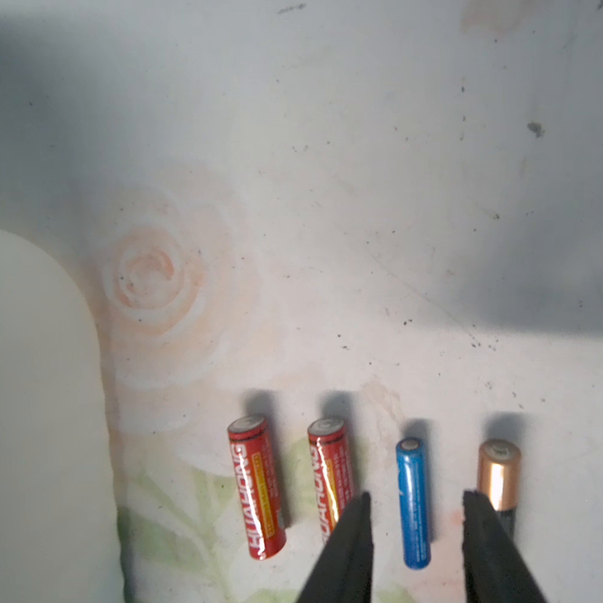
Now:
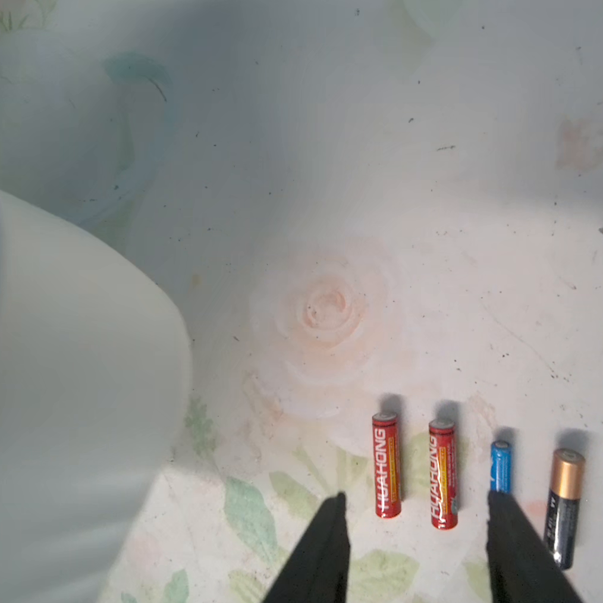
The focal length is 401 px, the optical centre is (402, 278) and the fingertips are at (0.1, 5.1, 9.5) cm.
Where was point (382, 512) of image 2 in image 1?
[255, 551]
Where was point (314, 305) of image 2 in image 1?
[128, 273]
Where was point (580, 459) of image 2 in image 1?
[513, 454]
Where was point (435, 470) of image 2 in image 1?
[322, 490]
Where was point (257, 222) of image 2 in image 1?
[21, 153]
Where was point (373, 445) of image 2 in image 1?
[233, 465]
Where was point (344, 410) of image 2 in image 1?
[194, 418]
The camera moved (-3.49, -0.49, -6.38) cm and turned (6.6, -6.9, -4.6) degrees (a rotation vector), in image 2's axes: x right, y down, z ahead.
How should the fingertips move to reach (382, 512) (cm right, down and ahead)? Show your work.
Same point in image 1: (255, 551)
Lens distortion: small
Corrected for the turn = (255, 551) rotated by (-6.6, 6.9, 4.6) degrees = (274, 599)
Parallax in x = 274 - 382 = -108 px
Pixels from centre = 274 - 402 = -128 px
Depth = (focal length * move right - pixels from centre * move ahead) / parallax = (401 * (-3.49) - (-128) * (-6.38)) / (-108) = (-1399.49 - 816.64) / (-108) = -2216.13 / (-108) = 20.5 cm
Right of the camera ~ -1.0 cm
Down from the camera ~ 11.2 cm
Offset = (right, down, depth) - fingertips = (-1.0, 11.2, 20.5) - (0.1, 5.1, 9.5) = (-1.1, 6.1, 11.0) cm
If I closed now, would that point be between the fingertips? no
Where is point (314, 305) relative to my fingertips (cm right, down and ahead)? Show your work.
Same point in image 1: (128, 273)
Lens distortion: small
Corrected for the turn = (128, 273) rotated by (-6.6, 6.9, 4.6) degrees = (193, 299)
Parallax in x = 193 - 314 = -121 px
Pixels from centre = 193 - 402 = -209 px
Depth = (focal length * move right - pixels from centre * move ahead) / parallax = (401 * (-3.49) - (-209) * (-6.38)) / (-121) = (-1399.49 - 1333.42) / (-121) = -2732.91 / (-121) = 22.6 cm
Right of the camera = (x - centre x) * depth / focal length = (314 - 402) * 22.6 / 401 = -5.0 cm
Down from the camera = (y - centre y) * depth / focal length = (305 - 278) * 22.6 / 401 = 1.5 cm
Offset = (right, down, depth) - fingertips = (-5.0, 1.5, 22.6) - (0.1, 5.1, 9.5) = (-5.1, -3.6, 13.1) cm
If I closed now, would that point be between the fingertips? no
